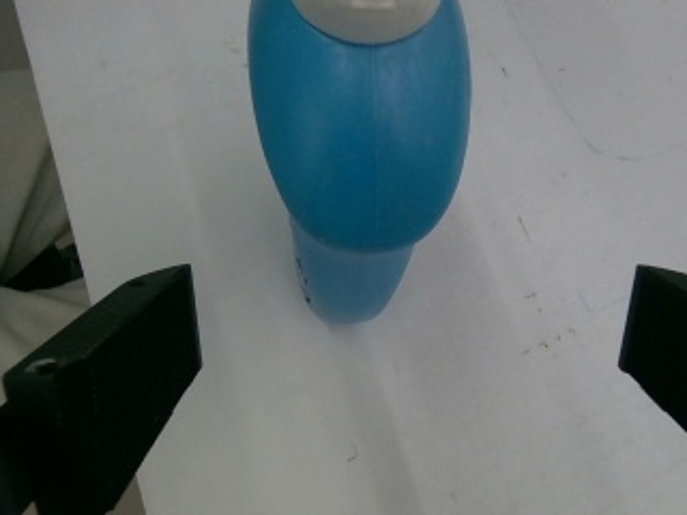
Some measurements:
- If you measured straight from point <168, 265> to point <314, 352> with a ruler, what would you get? A rough figure will do.
- 9 centimetres
- Camera-to-point <314, 352> range? A rough figure will do.
- 25 centimetres
- How far back from the lens is point <168, 217>? A rough figure will do.
- 27 centimetres
- If I'm looking through this camera, how far away is point <106, 187>? A rough figure will do.
- 27 centimetres
- Tell me if point <168, 265> is nearer to the camera than 12 centimetres.
- no
- Looking at this photo, what's the depth of point <591, 453>? A rough figure will do.
- 24 centimetres
- Estimate the real-world distance between point <168, 217> and point <106, 187>. A rough figure will do.
- 4 centimetres
- Taking point <443, 99> as the closer one, how much farther is point <269, 228>? A rough figure will do.
- 17 centimetres
